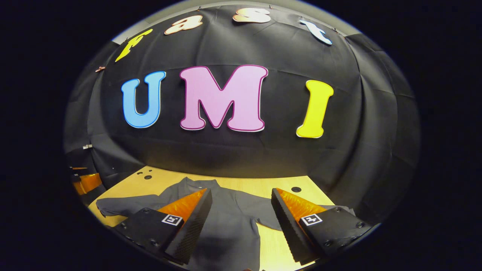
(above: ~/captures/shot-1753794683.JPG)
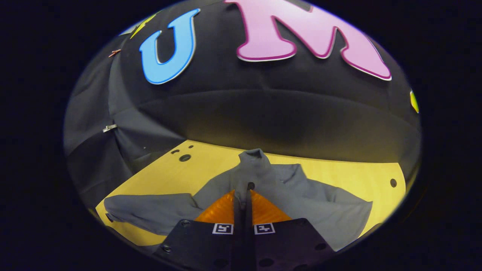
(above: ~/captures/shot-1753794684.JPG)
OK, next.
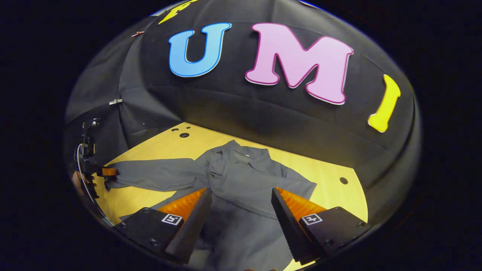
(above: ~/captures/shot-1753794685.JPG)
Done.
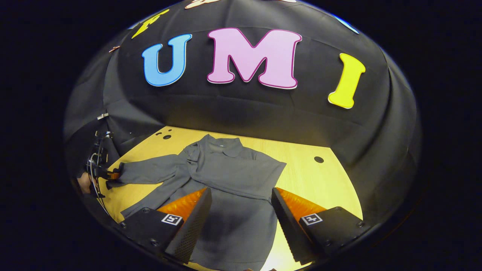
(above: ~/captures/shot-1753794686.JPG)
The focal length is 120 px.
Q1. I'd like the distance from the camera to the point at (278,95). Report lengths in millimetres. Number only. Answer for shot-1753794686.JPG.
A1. 444

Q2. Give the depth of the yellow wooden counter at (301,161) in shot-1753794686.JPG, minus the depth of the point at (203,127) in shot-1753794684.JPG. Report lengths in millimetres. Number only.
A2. 67

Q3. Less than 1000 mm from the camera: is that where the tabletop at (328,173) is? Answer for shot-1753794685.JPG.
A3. yes

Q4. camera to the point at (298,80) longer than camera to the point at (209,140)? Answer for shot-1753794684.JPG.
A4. no

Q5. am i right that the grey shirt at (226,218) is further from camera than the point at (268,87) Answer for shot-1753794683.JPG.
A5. no

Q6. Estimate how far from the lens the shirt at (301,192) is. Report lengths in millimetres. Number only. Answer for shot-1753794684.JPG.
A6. 242

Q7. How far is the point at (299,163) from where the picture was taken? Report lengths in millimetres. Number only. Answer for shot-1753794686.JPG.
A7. 487

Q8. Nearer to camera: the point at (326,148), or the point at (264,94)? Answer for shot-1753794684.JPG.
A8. point at (264,94)

